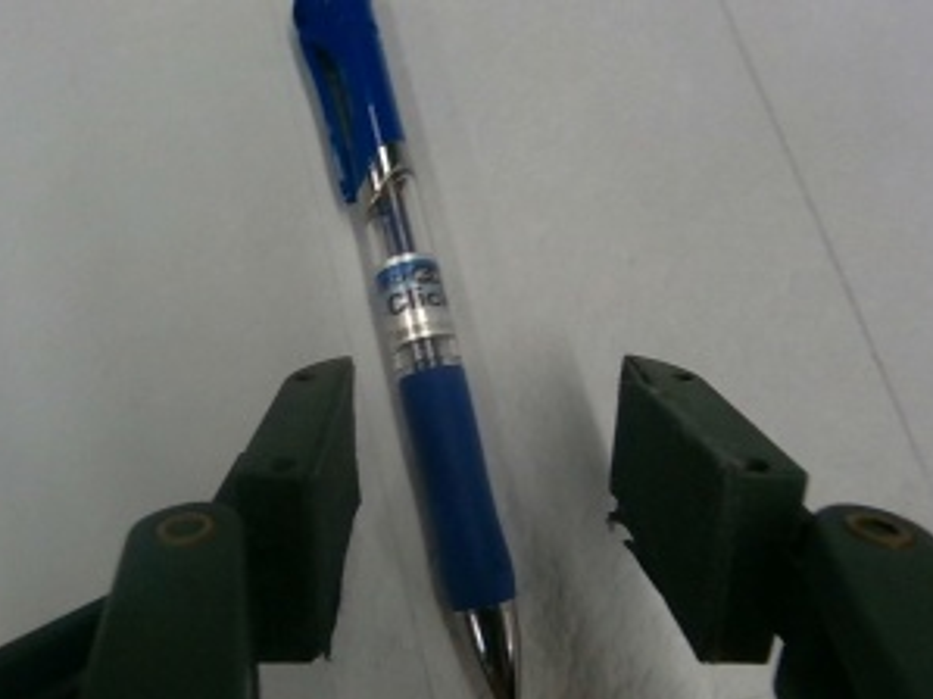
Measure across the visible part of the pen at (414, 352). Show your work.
Actual span: about 1.2 cm
Opposite edges: (391, 358), (455, 342)
Span in the image = sqrt((455 - 391)^2 + (358 - 342)^2) = 66 px
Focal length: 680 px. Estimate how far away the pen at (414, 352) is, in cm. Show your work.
Depth = focal length * actual span / span in the image = 680 * 1.2 / 66 = 12.4 cm
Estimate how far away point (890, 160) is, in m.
0.132
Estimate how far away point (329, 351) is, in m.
0.125
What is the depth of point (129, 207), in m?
0.132
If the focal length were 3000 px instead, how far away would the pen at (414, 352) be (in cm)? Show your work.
Depth = focal length * actual span / span in the image = 3000 * 1.2 / 66 = 54.5 cm
